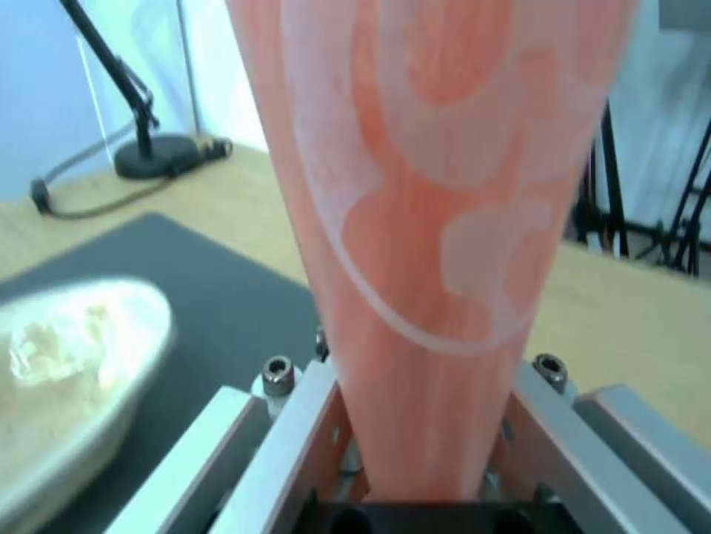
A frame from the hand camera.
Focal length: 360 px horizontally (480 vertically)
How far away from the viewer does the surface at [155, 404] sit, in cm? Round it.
28 cm
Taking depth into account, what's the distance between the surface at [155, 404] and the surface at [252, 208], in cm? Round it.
25 cm
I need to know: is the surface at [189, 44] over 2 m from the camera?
no
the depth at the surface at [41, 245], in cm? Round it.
41 cm
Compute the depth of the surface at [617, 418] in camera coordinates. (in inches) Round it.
3 in
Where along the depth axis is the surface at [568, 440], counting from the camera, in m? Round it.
0.07 m
